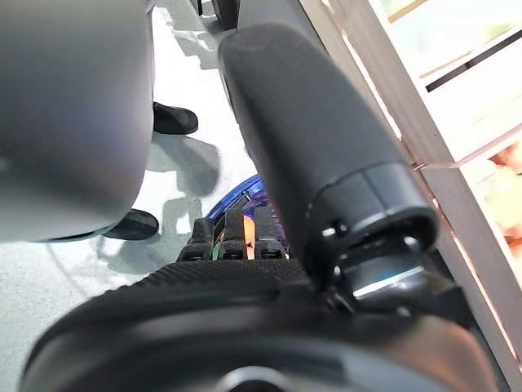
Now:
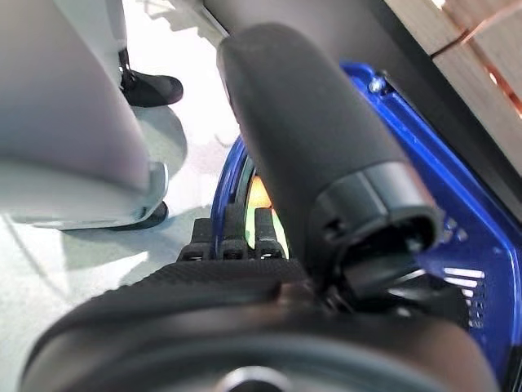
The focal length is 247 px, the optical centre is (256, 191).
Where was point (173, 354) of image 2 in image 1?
on the gripper
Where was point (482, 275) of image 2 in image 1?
hidden
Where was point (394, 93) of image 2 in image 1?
hidden
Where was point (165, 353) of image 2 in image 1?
on the gripper
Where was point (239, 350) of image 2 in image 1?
on the gripper
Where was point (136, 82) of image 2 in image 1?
[158, 111]
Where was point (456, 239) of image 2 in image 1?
hidden
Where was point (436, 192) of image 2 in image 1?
hidden
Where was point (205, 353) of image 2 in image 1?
on the gripper
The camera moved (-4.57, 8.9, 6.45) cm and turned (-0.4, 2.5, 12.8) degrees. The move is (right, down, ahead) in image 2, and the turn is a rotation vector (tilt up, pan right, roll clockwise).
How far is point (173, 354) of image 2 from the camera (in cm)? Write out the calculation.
Same point in image 1: it moves with the camera, so can't triangulate
Depth ≈ 4.7 cm
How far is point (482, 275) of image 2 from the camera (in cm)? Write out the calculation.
Same point in image 1: hidden, so can't triangulate
Depth ≈ 37.7 cm
